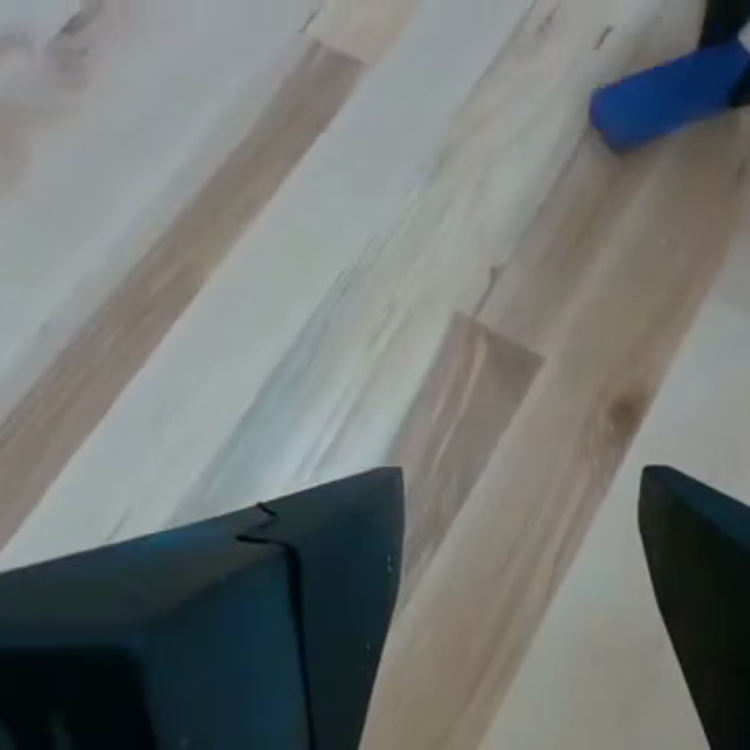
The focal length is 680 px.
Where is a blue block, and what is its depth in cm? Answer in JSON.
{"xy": [673, 94], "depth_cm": 29.0}
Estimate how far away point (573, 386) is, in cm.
26.0
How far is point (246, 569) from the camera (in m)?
0.057
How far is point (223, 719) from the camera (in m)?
0.046
